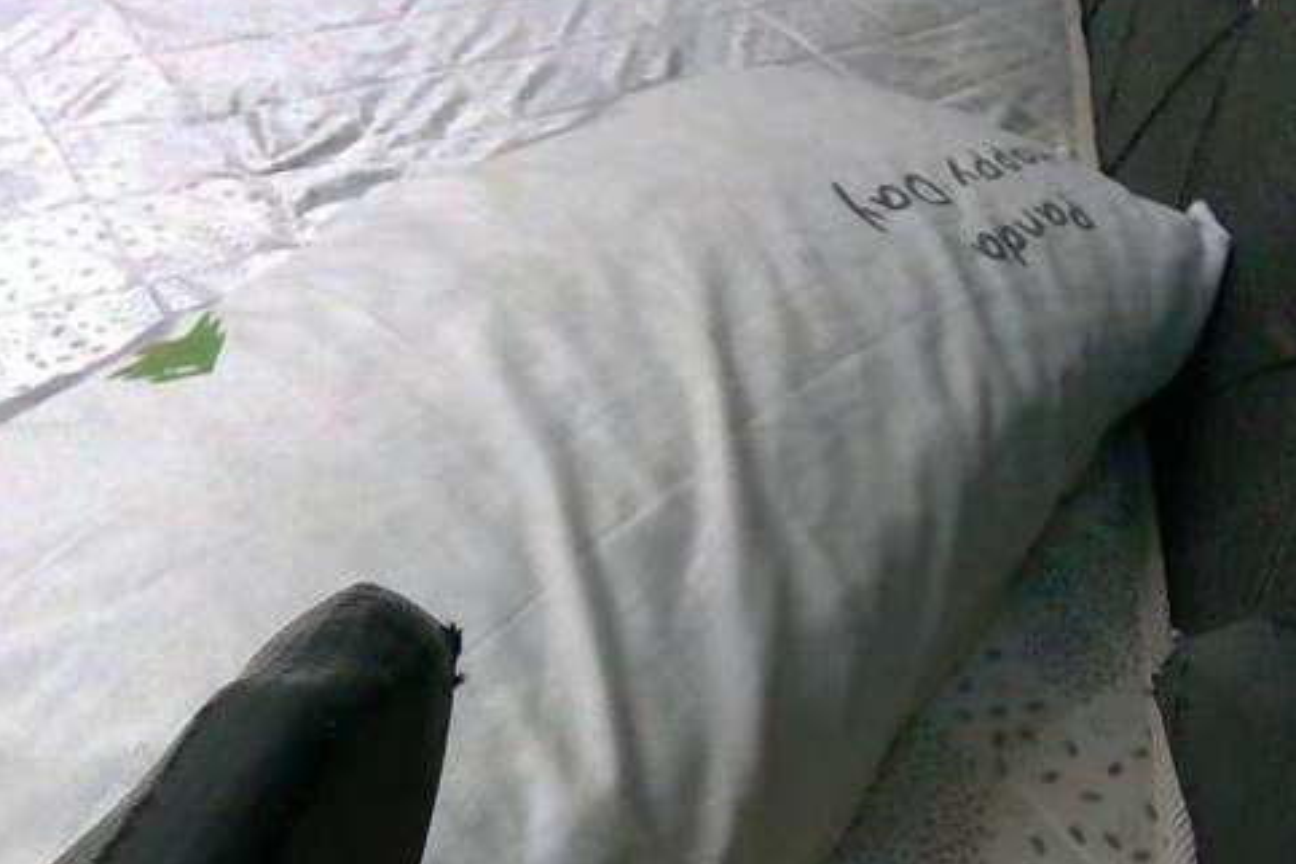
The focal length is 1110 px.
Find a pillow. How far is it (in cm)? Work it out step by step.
Pixel: (707, 395)
Endpoints: (222, 303), (853, 812)
Size in pixels = sqrt((853 - 222)^2 + (812 - 303)^2) = 811 px
True size: about 28.3 cm
Depth = focal length * true size / size in pixels = 1110 * 28.3 / 811 = 38.7 cm
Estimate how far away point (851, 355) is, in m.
0.388
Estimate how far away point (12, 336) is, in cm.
59.2
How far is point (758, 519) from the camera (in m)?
0.344
